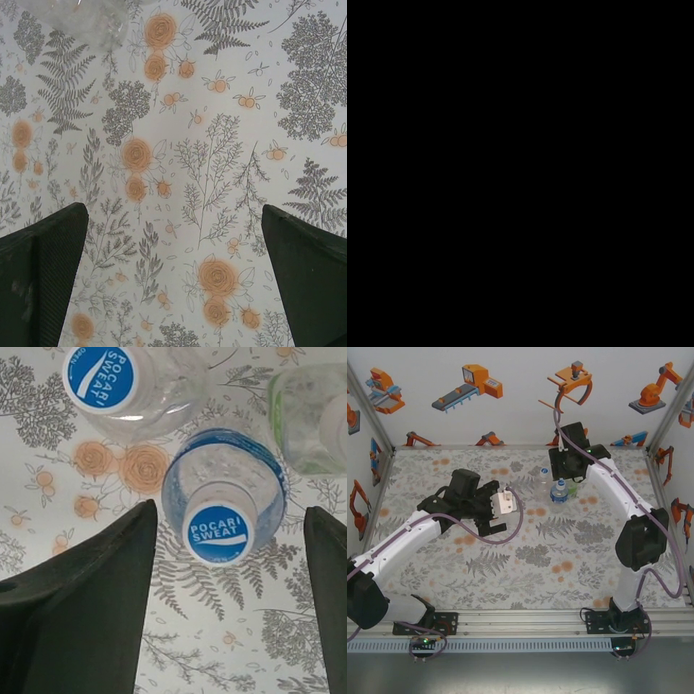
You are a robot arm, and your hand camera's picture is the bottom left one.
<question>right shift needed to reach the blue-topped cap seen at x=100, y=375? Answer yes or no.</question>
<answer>no</answer>
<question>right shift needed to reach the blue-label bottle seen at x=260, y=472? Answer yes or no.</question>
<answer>yes</answer>
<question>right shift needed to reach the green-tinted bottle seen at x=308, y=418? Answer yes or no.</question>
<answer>yes</answer>
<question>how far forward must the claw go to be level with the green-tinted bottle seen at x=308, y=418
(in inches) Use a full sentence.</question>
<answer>Moving straight along its axis, the tool tip reaches the level of the green-tinted bottle seen at x=308, y=418 after 2.3 in.</answer>
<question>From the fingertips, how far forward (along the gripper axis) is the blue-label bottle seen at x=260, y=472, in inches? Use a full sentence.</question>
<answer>The remaining forward travel before the fingers are even with the blue-label bottle seen at x=260, y=472 is 1.5 in.</answer>
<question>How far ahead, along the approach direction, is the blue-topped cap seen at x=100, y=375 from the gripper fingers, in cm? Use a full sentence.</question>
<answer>To be level with the blue-topped cap seen at x=100, y=375, the gripper must still advance 4.1 cm.</answer>
